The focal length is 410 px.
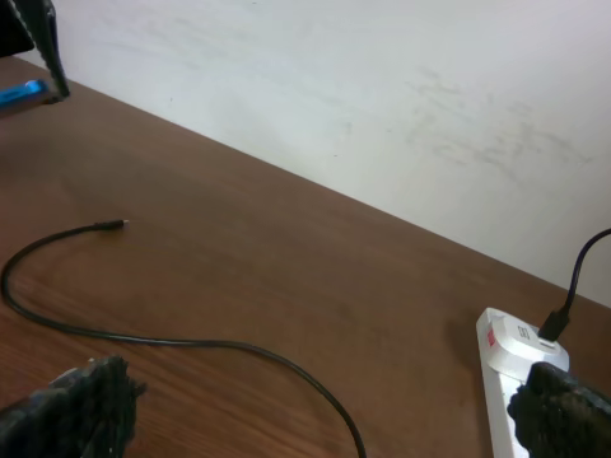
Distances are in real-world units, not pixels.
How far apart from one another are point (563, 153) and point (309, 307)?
40.9 centimetres

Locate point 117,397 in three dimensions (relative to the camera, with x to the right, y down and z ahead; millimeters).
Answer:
(-40, 36, 91)

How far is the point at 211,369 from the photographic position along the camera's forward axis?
0.973ft

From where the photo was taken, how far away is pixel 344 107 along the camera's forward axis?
0.580 meters

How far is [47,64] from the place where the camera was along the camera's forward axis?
31.7 cm

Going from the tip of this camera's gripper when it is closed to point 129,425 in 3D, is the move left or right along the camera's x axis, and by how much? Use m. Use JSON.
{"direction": "left", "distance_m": 0.046}

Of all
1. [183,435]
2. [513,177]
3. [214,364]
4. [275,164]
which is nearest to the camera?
[183,435]

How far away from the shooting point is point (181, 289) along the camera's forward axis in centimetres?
35.6

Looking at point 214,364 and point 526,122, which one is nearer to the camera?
point 214,364

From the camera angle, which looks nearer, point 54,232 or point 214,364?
point 214,364

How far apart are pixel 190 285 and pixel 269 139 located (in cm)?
32.6

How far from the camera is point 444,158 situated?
22.58 inches

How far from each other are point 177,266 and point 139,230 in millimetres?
60

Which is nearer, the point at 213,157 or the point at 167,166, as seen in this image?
the point at 167,166

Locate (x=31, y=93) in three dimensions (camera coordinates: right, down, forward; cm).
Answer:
(-17.2, -8.5, 26.8)

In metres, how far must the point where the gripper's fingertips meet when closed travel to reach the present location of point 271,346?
0.246

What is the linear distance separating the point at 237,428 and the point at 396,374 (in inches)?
5.75

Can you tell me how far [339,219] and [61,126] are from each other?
372 mm

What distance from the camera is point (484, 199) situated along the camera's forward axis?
582 mm

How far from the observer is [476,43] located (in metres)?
0.506

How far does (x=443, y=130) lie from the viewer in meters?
0.558

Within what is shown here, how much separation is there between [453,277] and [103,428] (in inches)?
19.39

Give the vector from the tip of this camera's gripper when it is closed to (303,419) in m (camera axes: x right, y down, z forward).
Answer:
(-0.006, 0.096, 0.189)

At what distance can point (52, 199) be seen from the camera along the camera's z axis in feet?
1.328

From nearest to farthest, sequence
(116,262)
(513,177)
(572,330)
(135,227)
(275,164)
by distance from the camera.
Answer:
1. (116,262)
2. (135,227)
3. (572,330)
4. (513,177)
5. (275,164)

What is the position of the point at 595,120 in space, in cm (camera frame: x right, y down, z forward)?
(37.2, -14.0, 50.5)

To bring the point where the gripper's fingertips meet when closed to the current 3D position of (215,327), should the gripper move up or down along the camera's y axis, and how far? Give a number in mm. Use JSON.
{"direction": "down", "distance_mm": 43}
